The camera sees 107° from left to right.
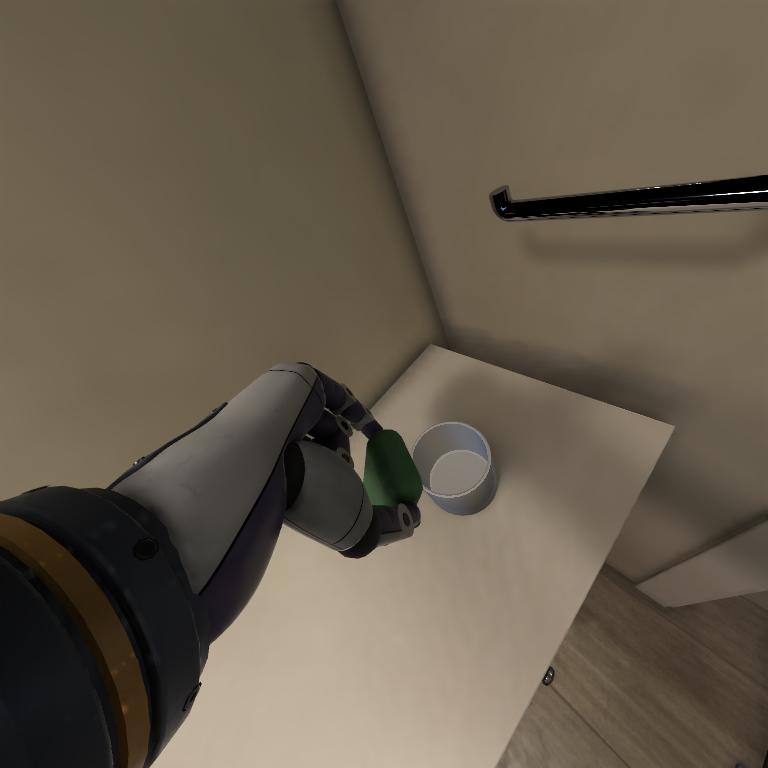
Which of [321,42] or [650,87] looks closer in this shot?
[650,87]

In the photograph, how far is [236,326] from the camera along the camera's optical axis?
0.271 m

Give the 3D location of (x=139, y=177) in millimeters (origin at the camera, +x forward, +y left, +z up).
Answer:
(197, 173, 146)

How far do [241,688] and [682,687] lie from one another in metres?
0.975

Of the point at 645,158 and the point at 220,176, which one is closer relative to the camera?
the point at 645,158

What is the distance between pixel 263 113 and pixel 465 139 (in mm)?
170

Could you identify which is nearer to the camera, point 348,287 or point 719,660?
point 348,287

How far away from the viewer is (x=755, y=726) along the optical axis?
1.875ft

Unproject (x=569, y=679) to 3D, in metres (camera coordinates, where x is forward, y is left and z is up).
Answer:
(0.702, -0.468, -0.745)

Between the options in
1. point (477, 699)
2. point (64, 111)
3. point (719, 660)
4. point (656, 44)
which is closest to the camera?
point (656, 44)

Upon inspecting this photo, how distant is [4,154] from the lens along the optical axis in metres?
0.160

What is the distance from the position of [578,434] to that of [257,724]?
0.406 m

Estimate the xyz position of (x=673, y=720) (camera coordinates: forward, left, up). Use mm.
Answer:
(612, -636, -739)

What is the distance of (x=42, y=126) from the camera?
0.542ft

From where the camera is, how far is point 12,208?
16.8 centimetres

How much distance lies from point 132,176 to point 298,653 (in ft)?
1.389

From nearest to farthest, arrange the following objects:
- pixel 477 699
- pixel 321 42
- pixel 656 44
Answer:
pixel 656 44
pixel 477 699
pixel 321 42

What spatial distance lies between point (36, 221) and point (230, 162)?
0.432ft

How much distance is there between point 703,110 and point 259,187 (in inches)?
11.74

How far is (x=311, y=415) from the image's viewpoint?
0.117 meters

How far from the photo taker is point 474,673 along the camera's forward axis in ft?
0.707

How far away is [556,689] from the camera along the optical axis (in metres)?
0.701

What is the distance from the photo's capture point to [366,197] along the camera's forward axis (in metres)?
0.309
